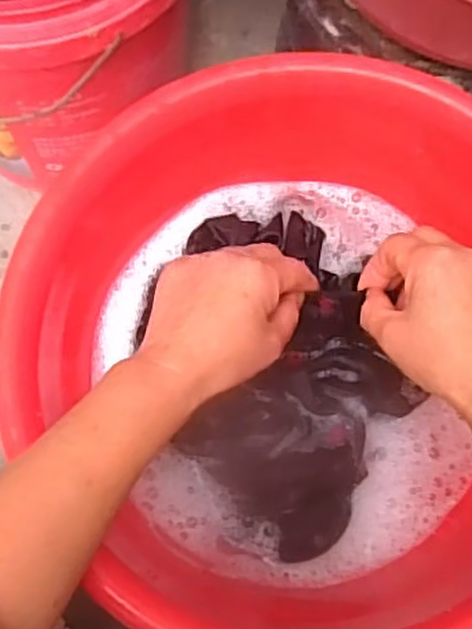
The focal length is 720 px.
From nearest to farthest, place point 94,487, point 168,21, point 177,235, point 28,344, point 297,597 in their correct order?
point 94,487 → point 28,344 → point 297,597 → point 177,235 → point 168,21

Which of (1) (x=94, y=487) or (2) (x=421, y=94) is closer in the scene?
(1) (x=94, y=487)

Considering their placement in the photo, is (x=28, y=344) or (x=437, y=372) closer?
(x=437, y=372)

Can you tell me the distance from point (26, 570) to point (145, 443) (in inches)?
3.41

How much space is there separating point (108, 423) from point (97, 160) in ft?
0.553

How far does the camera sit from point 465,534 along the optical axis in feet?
1.580

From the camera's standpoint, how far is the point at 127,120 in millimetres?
456

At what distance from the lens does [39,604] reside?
0.310m

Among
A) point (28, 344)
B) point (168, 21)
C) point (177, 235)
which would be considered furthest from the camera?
point (168, 21)

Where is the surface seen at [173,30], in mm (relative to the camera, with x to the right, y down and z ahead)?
(-56, -259, 703)

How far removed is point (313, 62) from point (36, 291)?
0.220 m

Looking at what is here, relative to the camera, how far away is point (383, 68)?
457 mm

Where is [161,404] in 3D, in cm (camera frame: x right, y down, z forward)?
(-3.9, 4.8, 37.6)

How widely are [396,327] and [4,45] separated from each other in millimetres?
326

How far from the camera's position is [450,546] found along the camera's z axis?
0.479 metres

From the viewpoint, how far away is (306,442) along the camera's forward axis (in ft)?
1.595

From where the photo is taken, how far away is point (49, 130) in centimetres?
67.1

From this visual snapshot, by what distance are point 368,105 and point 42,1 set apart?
22.0cm

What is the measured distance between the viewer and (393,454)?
1.668 feet

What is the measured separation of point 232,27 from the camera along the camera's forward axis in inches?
35.81

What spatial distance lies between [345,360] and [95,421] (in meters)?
0.212

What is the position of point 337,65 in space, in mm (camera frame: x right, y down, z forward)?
(64, -151, 460)

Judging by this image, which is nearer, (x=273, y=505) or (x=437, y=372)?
(x=437, y=372)
